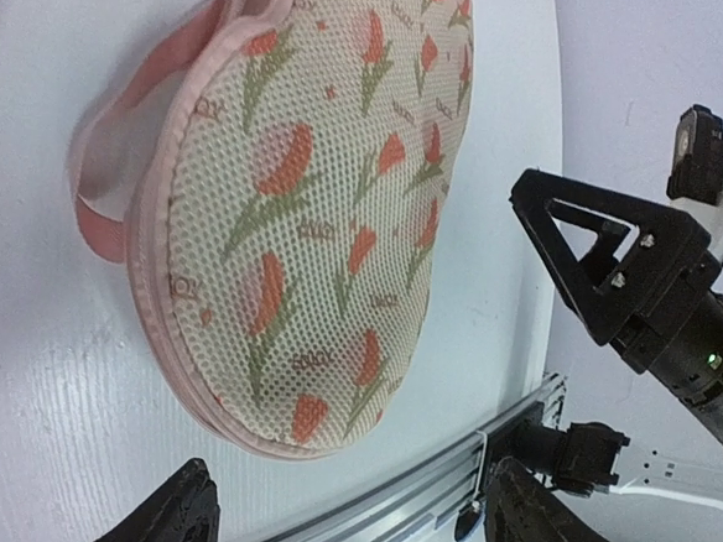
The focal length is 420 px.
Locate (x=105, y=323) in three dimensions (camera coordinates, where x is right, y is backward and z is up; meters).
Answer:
(-0.108, -0.156, -0.023)

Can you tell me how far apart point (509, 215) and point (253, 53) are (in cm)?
38.0

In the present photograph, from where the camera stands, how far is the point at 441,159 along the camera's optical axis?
22.8cm

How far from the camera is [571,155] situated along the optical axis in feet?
2.06

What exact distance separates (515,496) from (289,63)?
149 millimetres

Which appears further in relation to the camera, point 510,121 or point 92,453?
point 510,121

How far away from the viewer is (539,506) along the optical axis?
0.228 ft

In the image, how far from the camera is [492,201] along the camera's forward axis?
412 mm

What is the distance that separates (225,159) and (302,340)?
7.4cm

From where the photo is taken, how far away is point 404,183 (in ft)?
0.65

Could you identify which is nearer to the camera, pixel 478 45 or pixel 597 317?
pixel 597 317

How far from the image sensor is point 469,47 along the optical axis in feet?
0.83

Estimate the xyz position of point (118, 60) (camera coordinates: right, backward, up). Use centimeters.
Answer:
(-10.4, -14.5, 9.0)

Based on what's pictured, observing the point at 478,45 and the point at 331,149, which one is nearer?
the point at 331,149

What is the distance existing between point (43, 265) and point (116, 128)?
64 millimetres

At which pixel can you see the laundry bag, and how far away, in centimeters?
(306, 213), 15.3 centimeters

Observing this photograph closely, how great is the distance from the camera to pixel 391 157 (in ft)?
0.60

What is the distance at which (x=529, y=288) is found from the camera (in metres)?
0.52
